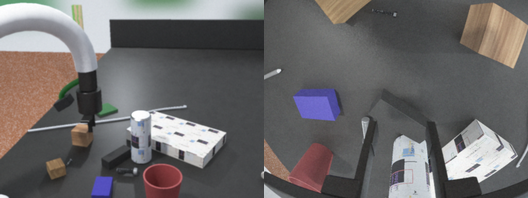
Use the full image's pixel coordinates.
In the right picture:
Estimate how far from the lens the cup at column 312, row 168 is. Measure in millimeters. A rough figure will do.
~202 millimeters
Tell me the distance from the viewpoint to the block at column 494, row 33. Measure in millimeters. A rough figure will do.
~90 millimeters
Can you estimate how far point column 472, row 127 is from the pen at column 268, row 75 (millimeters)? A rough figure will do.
~340 millimeters
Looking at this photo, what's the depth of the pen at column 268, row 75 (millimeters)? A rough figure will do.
~169 millimeters
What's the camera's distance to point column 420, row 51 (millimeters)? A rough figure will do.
~150 millimeters
